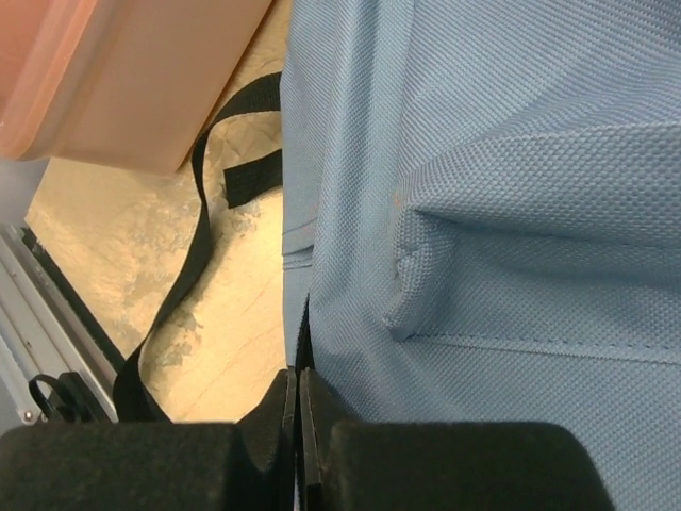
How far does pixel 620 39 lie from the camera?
0.103m

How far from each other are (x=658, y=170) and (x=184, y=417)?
29.1 cm

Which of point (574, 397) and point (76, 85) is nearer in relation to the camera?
point (574, 397)

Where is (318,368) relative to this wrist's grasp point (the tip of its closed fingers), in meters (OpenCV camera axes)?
(0.006, -0.002, 0.001)

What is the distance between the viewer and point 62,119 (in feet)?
0.720

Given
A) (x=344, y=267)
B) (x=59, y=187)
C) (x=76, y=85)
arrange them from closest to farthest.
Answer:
(x=344, y=267) → (x=76, y=85) → (x=59, y=187)

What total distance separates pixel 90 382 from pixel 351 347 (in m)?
0.285

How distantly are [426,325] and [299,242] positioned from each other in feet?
0.253

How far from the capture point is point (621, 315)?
106 millimetres

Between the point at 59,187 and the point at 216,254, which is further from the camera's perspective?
the point at 59,187

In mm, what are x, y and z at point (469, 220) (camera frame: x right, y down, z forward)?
(28, -7, 103)

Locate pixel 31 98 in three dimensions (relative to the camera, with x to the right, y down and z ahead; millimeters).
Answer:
(-145, -74, 205)

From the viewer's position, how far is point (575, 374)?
0.112m

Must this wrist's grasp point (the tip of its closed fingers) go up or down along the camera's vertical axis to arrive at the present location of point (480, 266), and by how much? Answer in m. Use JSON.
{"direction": "up", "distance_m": 0.035}

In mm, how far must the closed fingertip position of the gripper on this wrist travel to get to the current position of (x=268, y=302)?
128

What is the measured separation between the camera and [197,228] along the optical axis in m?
0.296

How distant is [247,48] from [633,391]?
0.278 meters

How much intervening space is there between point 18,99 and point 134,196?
0.137 meters

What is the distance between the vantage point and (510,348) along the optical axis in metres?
0.119

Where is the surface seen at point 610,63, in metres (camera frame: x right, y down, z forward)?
(0.058, -0.042, 0.104)

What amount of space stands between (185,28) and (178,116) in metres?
0.054

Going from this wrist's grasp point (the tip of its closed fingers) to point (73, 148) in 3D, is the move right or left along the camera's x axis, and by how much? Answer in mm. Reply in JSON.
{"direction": "left", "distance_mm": 129}

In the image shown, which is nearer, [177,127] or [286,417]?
[286,417]

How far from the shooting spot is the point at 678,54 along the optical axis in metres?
0.096

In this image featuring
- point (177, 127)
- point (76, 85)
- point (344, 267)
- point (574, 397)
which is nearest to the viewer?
point (574, 397)

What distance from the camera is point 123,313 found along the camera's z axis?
33.1 centimetres

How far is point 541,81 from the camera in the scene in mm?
114
